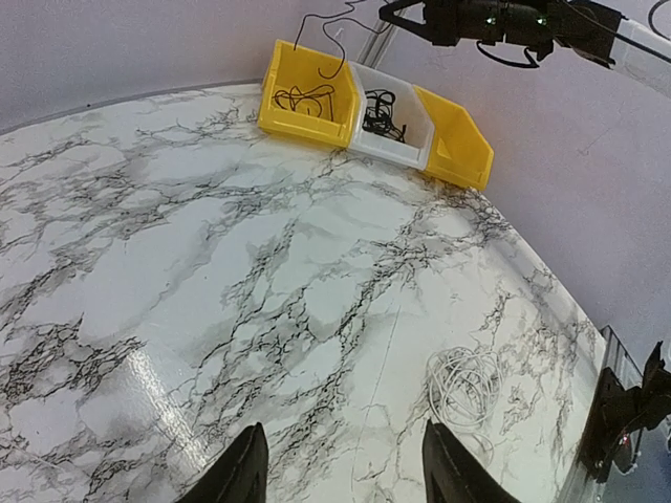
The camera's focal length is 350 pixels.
[request] Looking at the gripper, is the white bin near (411, 154) off to its left or its right?
[reply] Right, as far as I can tell.
[request] tcp to the white bin near (411, 154) along the approach axis, how far
[reply] 431 millimetres from the fingertips.
[request] Q: Based on the wrist camera image, which vertical direction must the end effector shift to point directly at the white bin near (411, 154)?
[reply] Needs to go up.
